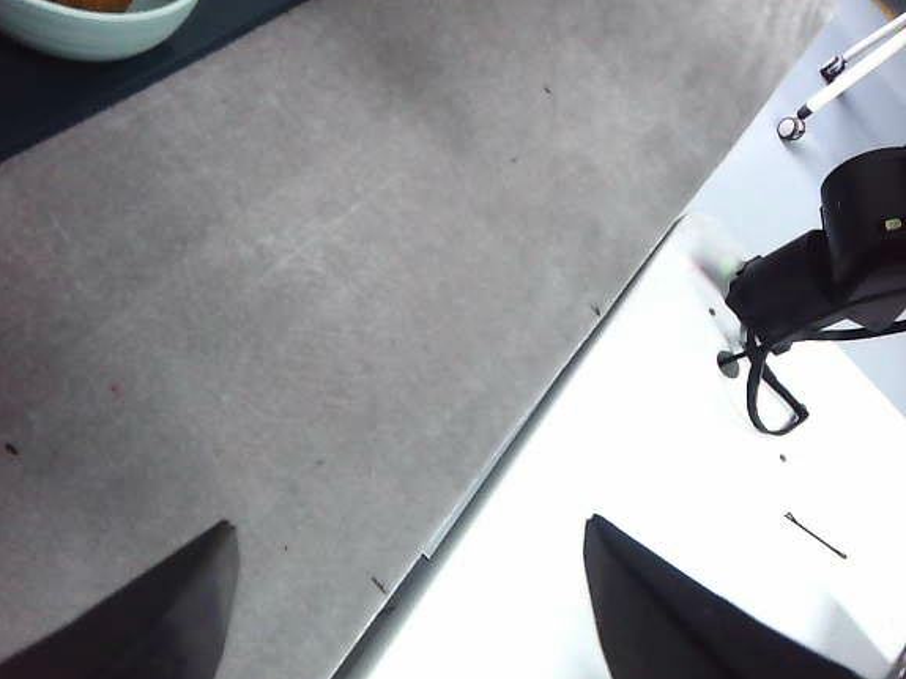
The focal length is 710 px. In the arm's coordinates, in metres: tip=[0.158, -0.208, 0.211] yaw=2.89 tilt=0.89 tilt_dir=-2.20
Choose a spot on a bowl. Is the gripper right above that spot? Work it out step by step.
Bowl: at (60, 30)
Spot straight below the gripper: (218, 636)
Error right in the image ≈ -0.096 m
Error up in the image ≈ 0.213 m
Image right, in the arm's axes = (cos(yaw), sin(yaw)) = (cos(2.89), sin(2.89)) = (-0.969, 0.249)
Image up, in the arm's axes = (-sin(yaw), cos(yaw)) = (-0.249, -0.969)
Move = error right × image right + error up × image up = -0.096 × (-0.969, 0.249) + 0.213 × (-0.249, -0.969) = (0.040, -0.230) m
Goal = tip + move = (0.158, -0.208) + (0.040, -0.230) = (0.198, -0.438) m
Length of the move = √(0.040² + (-0.230)²) = 0.233 m
Lined up (within 0.02 m)? 0.233 ≥ 0.02, so no
